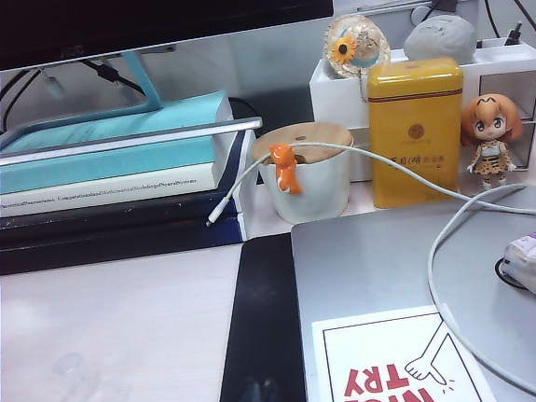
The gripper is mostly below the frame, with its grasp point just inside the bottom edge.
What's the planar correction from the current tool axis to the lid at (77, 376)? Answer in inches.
Left: 6.2 inches, down: 6.9 inches.
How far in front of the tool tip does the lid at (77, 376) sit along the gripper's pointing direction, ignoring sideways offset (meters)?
About 0.140 meters.
